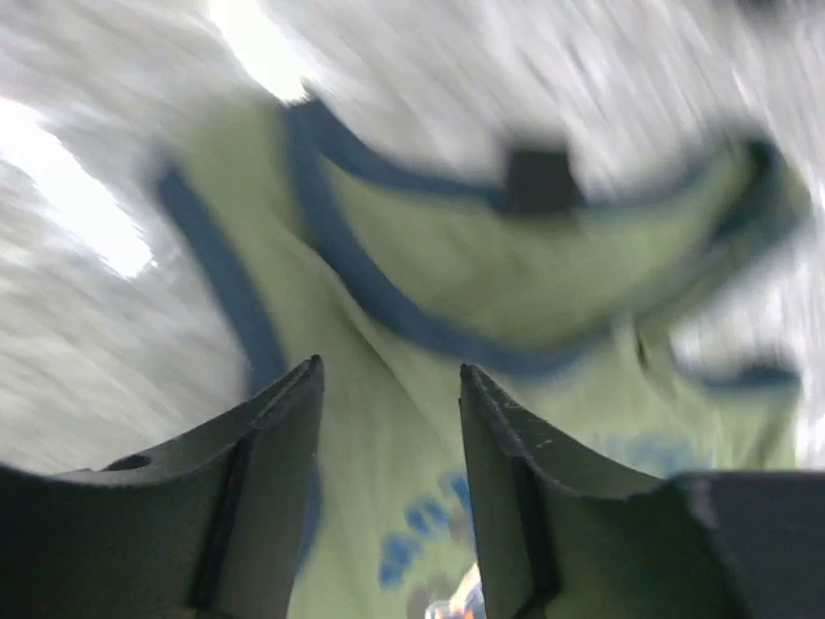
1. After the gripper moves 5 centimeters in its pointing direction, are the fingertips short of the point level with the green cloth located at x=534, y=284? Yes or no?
yes
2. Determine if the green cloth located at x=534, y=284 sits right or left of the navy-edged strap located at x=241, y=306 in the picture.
right
